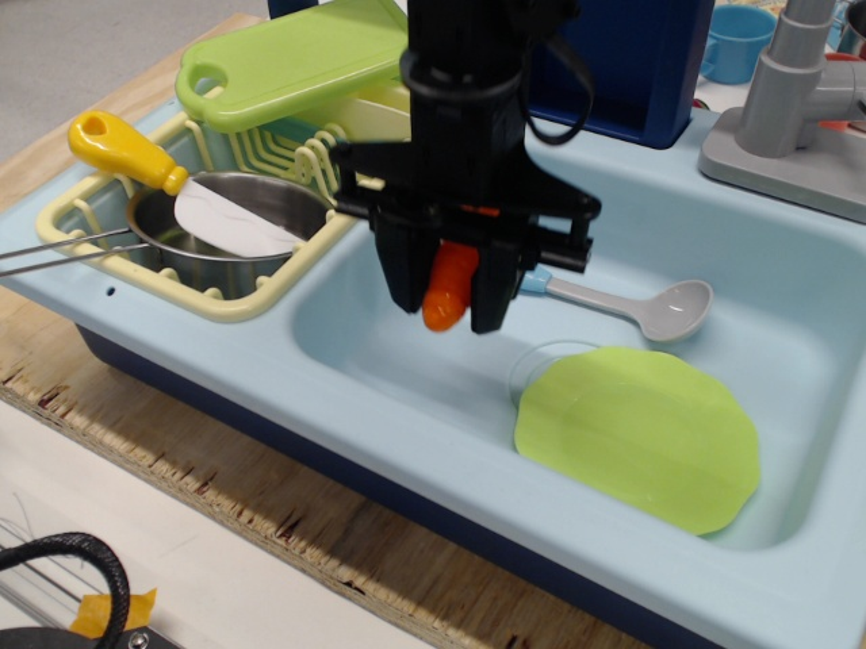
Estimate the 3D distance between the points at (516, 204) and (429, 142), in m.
0.037
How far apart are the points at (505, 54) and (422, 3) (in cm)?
3.1
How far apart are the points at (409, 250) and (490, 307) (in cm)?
3.8
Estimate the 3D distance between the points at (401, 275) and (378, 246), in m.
0.015
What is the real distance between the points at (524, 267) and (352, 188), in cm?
7.4
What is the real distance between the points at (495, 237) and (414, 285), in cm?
4.9
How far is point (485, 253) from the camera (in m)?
0.305
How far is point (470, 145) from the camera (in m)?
0.275
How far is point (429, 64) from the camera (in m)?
0.262
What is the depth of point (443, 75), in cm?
26.1
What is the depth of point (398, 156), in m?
0.310
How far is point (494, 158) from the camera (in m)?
0.285
